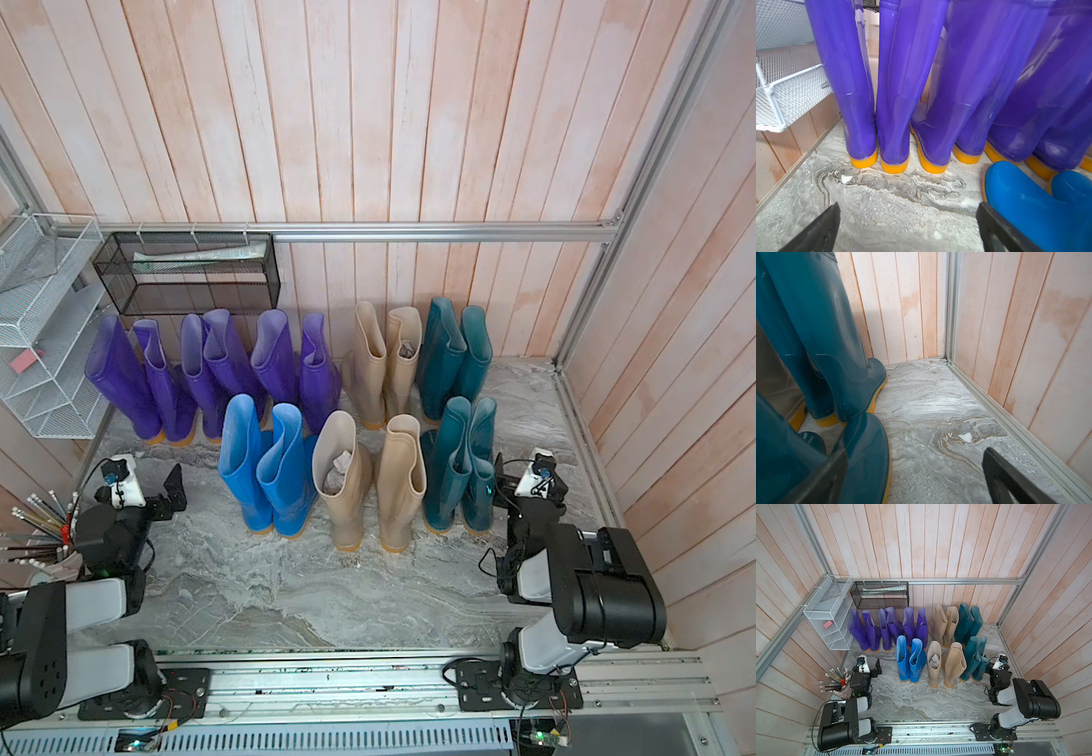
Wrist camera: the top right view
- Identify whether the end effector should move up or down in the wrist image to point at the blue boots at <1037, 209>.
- down
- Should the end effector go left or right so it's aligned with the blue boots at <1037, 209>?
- right
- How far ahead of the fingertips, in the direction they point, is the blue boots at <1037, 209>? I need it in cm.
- 7 centimeters
